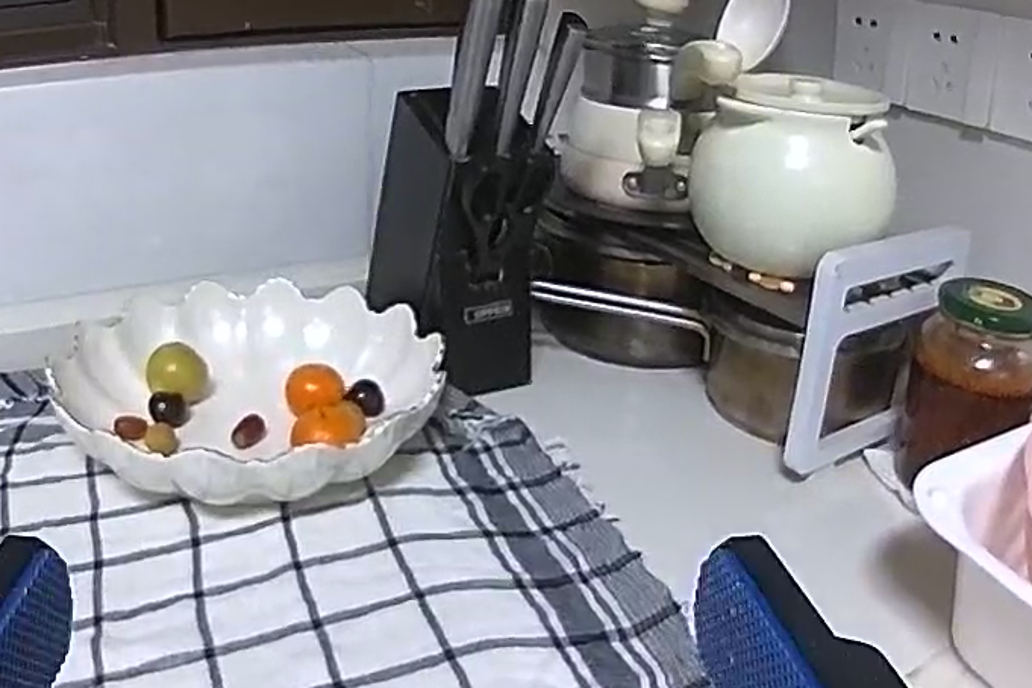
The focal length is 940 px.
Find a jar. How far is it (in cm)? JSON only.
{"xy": [979, 344], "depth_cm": 52.9}
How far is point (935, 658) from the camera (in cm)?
42.7
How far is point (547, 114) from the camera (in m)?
0.655
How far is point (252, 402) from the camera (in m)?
0.711
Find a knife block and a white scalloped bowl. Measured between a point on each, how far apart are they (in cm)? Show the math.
Knife block: at (465, 290), depth ≈ 71.8 cm
White scalloped bowl: at (264, 331), depth ≈ 76.9 cm
Difference across the image ≈ 16.5 cm
Depth difference = 76.9 - 71.8 = 5.1 cm
Total distance = √(difference across the image² + depth difference²) = √(16.5² + 5.1²) = 17.3 cm
